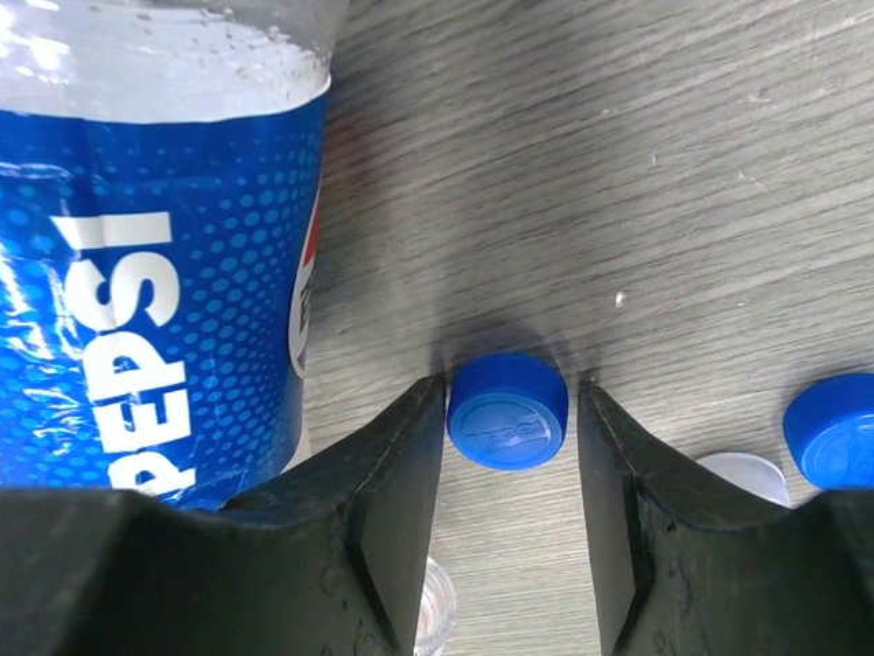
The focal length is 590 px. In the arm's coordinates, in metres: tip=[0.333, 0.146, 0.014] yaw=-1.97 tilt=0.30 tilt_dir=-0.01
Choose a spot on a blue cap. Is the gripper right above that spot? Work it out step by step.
Blue cap: at (508, 413)
Going straight down, the gripper lands at: (507, 396)
Gap right in the picture: about 0.002 m
Gap up in the picture: about 0.003 m
Picture right, in the arm's axes = (cos(yaw), sin(yaw)) = (cos(-1.97), sin(-1.97)) = (-0.389, -0.921)
Picture up, in the arm's axes = (-sin(yaw), cos(yaw)) = (0.921, -0.389)
Move = gap right * picture right + gap up * picture up = 0.002 * (-0.389, -0.921) + 0.003 * (0.921, -0.389) = (0.002, -0.003) m
New position = tip + move = (0.333, 0.146) + (0.002, -0.003) = (0.335, 0.143) m
Distance to move = sqrt(0.002^2 + (-0.003)^2) = 0.004 m
Lined up (within 0.02 m)? 0.004 < 0.02, so yes
